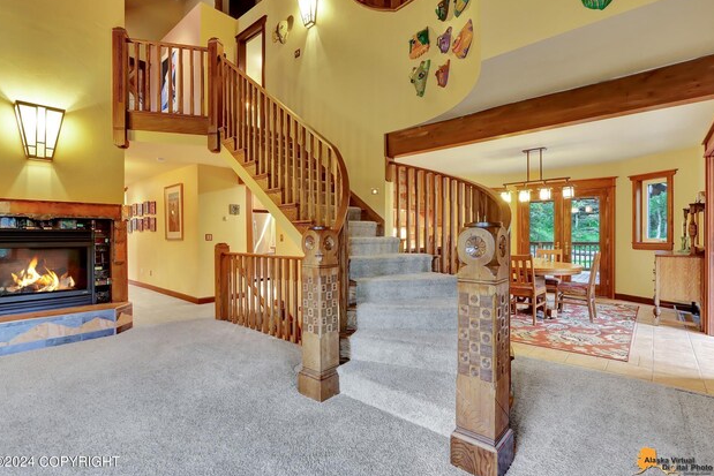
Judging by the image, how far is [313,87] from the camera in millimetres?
5278

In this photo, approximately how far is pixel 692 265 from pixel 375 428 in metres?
4.94

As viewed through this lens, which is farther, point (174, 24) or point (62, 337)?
point (174, 24)

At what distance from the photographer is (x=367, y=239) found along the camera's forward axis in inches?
149

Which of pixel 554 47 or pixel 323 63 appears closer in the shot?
pixel 554 47

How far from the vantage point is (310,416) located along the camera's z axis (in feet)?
7.14

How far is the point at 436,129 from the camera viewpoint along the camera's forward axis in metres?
4.04

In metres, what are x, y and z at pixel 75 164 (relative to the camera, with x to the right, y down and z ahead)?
(-3.09, -0.81, 3.94)

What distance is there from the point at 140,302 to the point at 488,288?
6257mm

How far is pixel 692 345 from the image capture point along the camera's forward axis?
3809mm

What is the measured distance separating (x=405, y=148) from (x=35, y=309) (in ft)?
14.4

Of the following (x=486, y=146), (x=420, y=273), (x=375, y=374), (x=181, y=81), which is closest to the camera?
(x=375, y=374)

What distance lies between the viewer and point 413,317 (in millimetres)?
2833

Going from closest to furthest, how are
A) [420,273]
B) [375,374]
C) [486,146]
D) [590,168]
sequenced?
[375,374], [420,273], [486,146], [590,168]

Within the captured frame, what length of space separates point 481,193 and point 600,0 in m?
1.91

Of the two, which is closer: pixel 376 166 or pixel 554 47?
pixel 554 47

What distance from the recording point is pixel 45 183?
12.4 ft

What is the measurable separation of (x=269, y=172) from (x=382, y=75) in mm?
1860

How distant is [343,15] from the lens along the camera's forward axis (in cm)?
477

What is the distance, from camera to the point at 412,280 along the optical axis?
3197 mm

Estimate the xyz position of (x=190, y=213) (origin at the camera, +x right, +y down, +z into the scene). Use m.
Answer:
(-2.86, -0.42, 6.14)

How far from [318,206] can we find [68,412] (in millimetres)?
2306

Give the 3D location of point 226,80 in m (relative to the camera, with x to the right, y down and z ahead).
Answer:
(-1.65, -2.01, 4.52)
